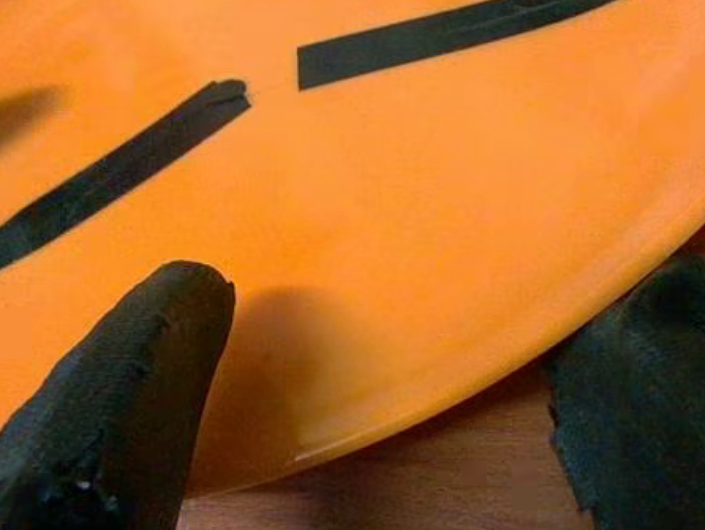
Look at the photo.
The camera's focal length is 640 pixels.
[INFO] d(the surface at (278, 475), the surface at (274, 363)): 1.8 centimeters
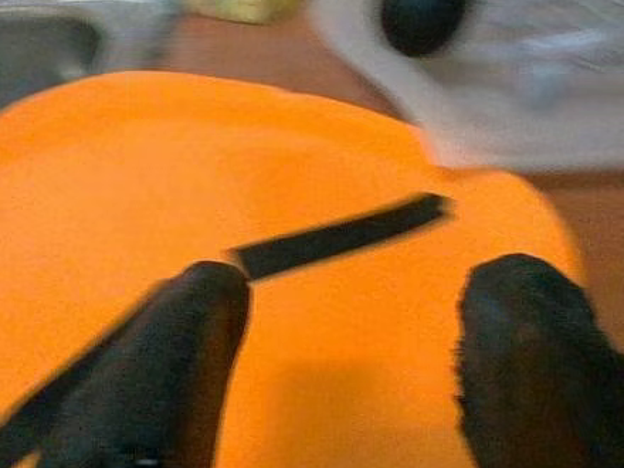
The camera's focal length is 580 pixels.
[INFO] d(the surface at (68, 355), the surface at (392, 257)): 10.2 centimeters
